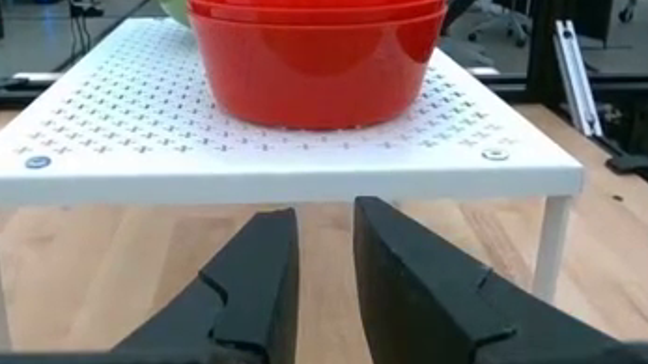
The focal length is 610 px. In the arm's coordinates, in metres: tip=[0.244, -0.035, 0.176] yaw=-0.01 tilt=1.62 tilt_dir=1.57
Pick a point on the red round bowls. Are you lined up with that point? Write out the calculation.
Red round bowls: pixel (312, 32)
Where the gripper would land if lowered straight down: below the picture
Gap right in the picture ≈ 0.009 m
Gap up in the picture ≈ 0.139 m
Picture right, in the arm's axes = (cos(yaw), sin(yaw)) = (cos(-0.01), sin(-0.01)) = (1.000, -0.010)
Picture up, in the arm's axes = (-sin(yaw), cos(yaw)) = (0.010, 1.000)
Move = gap right * picture right + gap up * picture up = 0.009 * (1.000, -0.010) + 0.139 * (0.010, 1.000) = (0.010, 0.139) m
New position = tip + move = (0.244, -0.035) + (0.010, 0.139) = (0.254, 0.104) m
Distance to move = sqrt(0.010^2 + 0.139^2) = 0.139 m
Lined up (within 0.02 m)? 0.139 >= 0.02, so no
